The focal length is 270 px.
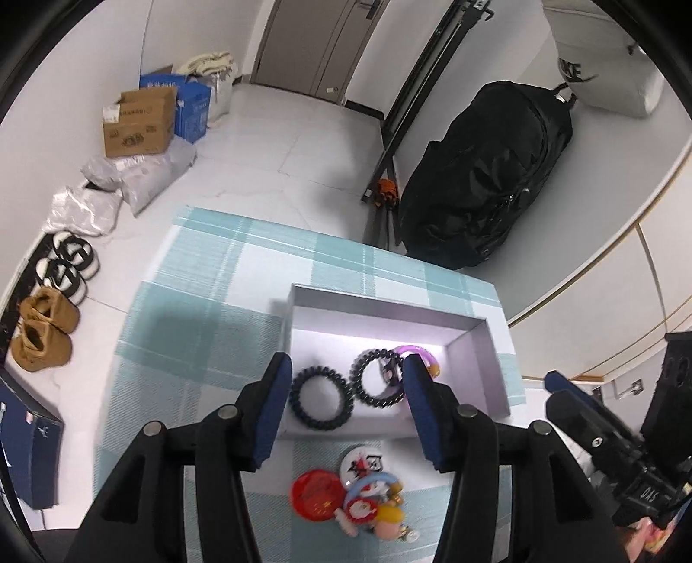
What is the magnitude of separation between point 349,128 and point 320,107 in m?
0.398

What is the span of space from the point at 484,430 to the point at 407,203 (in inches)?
22.93

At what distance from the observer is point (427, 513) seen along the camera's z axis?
0.535 feet

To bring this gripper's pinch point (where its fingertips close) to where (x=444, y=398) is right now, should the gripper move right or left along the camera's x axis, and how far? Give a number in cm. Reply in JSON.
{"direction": "right", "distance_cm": 3.4}

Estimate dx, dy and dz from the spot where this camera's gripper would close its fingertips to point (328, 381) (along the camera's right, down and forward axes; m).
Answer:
(-0.014, 0.035, 0.077)

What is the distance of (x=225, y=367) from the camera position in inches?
7.27

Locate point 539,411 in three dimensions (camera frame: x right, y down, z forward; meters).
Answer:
(0.841, 0.502, 0.846)

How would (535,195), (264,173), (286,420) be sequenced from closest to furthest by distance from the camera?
1. (286,420)
2. (535,195)
3. (264,173)

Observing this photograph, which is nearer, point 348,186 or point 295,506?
point 295,506

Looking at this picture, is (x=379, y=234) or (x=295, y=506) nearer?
(x=295, y=506)

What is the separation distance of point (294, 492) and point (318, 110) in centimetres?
214.9

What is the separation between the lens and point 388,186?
1.089m

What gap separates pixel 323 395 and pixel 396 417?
0.067m

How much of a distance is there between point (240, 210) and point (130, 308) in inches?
30.27

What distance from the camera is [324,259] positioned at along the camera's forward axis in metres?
0.282

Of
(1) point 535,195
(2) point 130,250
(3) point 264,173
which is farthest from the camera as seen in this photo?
(3) point 264,173

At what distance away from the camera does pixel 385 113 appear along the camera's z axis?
192.8 centimetres

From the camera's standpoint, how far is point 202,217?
0.821ft

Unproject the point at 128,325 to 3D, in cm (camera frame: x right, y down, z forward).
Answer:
(-17.7, 2.5, 16.3)

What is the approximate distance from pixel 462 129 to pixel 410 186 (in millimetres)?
202

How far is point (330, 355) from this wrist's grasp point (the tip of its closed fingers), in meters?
0.093

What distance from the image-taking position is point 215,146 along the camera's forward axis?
39.61 inches

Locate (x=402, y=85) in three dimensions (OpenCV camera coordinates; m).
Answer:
(0.473, -1.761, 1.686)

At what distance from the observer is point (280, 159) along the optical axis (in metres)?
1.103

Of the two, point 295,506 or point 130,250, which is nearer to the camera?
point 295,506

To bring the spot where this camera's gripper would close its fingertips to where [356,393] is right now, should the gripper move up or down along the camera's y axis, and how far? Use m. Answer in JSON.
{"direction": "down", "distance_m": 0.045}

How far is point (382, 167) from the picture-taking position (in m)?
0.961
